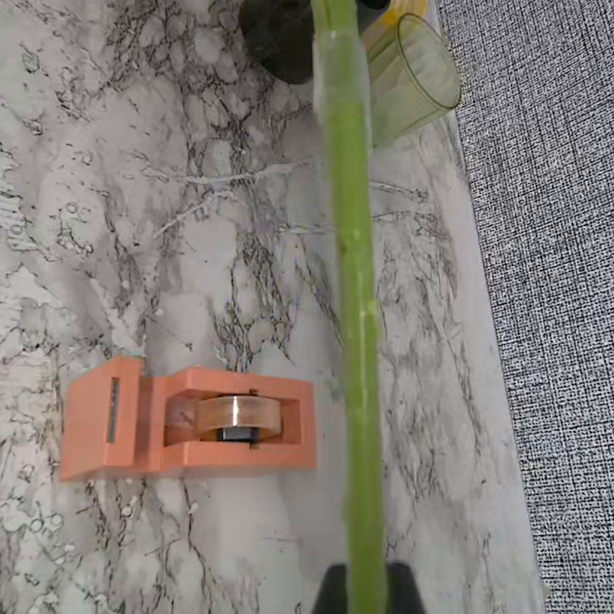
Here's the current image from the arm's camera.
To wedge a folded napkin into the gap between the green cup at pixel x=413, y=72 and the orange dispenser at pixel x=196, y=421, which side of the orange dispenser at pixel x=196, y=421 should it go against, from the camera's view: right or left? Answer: right
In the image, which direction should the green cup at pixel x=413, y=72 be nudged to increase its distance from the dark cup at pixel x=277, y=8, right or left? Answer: right
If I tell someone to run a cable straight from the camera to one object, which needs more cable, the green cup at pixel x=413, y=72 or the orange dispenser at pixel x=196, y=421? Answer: the green cup
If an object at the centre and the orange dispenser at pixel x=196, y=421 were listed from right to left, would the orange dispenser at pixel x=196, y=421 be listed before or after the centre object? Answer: after
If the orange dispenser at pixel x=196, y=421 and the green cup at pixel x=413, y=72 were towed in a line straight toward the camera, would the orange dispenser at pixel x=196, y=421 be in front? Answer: yes
